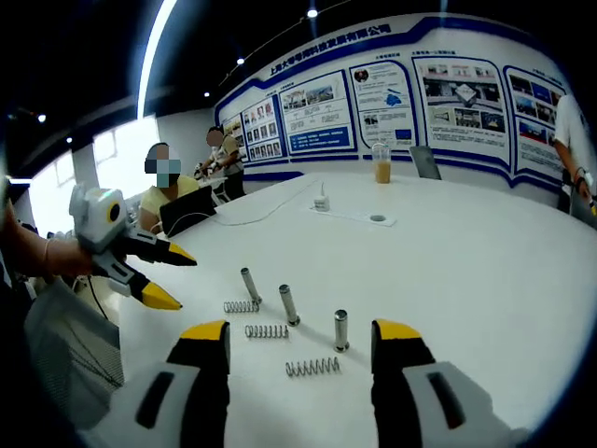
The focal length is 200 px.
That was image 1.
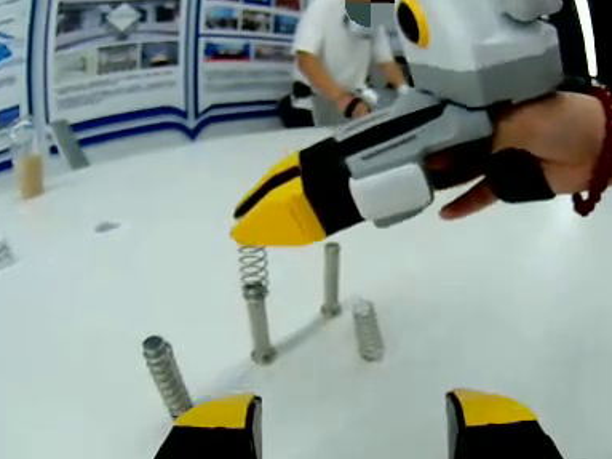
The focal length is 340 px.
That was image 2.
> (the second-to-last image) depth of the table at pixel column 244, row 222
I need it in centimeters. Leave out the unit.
58.8
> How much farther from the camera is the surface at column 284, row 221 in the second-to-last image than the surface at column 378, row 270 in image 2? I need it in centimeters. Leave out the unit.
21.7
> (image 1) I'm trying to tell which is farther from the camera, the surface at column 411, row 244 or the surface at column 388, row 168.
surface at column 388, row 168
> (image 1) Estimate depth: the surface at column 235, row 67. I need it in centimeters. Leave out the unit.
256.3
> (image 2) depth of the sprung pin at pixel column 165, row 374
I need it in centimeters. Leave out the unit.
15.1
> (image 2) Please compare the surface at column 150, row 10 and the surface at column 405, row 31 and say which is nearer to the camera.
surface at column 405, row 31
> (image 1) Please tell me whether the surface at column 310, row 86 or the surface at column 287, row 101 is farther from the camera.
surface at column 287, row 101
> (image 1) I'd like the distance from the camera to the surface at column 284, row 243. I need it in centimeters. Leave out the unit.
42.5
